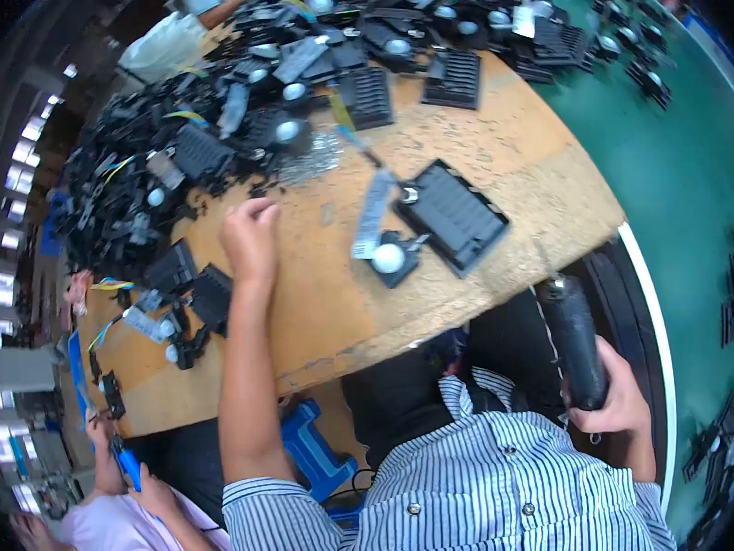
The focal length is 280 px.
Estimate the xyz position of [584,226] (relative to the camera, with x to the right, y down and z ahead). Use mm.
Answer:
(233, -53, 232)

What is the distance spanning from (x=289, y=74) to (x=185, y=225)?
28.3 centimetres

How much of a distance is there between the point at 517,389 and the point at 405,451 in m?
0.171

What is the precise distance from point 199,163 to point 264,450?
389 mm

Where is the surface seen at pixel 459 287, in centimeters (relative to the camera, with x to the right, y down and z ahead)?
(9.0, 1.2, 26.4)

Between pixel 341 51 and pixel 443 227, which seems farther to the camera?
pixel 341 51

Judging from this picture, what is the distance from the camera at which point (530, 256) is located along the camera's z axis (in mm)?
248

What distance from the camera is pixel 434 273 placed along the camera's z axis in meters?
0.277

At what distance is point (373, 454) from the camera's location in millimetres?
386

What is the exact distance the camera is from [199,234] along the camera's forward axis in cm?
37.6

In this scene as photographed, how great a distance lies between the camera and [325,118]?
0.330m

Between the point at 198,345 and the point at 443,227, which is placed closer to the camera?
the point at 443,227

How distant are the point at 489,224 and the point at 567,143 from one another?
0.534 feet

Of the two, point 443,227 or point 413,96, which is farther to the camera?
point 413,96

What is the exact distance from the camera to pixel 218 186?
368 millimetres

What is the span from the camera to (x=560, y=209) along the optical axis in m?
0.242

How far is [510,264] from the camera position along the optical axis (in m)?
0.255

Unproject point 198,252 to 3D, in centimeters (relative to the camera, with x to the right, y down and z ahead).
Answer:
(-25.5, -3.6, 37.3)

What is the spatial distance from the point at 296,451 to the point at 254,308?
31.92 inches

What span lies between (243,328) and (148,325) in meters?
0.207

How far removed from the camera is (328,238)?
315mm
